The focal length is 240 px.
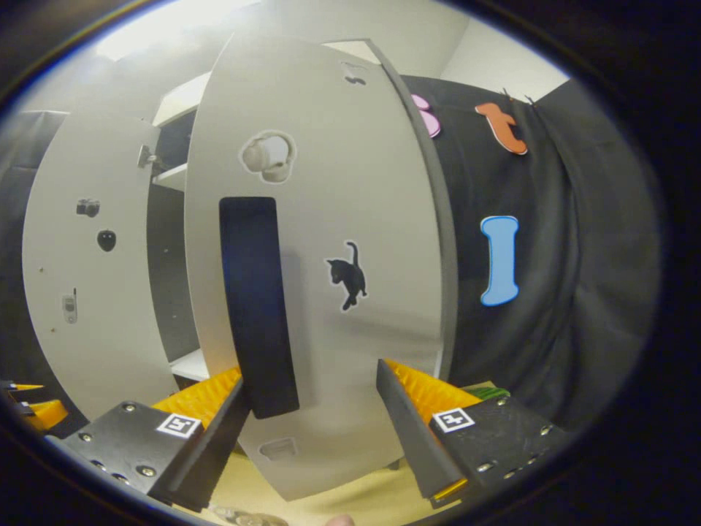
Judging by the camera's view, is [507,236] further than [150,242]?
Yes

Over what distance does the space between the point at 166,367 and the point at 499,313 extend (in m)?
0.882

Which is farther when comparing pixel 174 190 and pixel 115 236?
pixel 174 190

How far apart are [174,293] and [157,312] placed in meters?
0.070

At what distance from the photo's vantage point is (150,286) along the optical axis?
12.41 inches

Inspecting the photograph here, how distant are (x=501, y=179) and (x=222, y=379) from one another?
0.816m

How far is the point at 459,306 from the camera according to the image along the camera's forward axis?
0.625 m

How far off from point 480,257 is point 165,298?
796 mm

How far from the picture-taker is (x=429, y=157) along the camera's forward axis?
0.244m

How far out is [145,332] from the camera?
0.928 feet

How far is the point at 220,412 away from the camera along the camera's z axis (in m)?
0.073

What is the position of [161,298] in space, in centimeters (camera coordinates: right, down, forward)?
(-37.0, 7.9, 34.6)

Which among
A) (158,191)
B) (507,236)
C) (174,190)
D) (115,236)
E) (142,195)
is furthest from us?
(507,236)

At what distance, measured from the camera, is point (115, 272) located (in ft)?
0.759

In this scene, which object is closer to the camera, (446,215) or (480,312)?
(446,215)

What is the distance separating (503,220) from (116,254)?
3.029 feet

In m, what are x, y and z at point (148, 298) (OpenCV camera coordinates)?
(-0.369, 0.074, 0.307)

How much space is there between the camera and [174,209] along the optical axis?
1.319ft

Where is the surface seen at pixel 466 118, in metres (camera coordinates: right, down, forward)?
(0.419, -0.543, 0.569)

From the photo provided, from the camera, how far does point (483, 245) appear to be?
1.970ft

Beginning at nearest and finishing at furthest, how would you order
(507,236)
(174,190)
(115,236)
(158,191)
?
(115,236) < (158,191) < (174,190) < (507,236)

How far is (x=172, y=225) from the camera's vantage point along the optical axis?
397 mm

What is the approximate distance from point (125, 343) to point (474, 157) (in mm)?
992
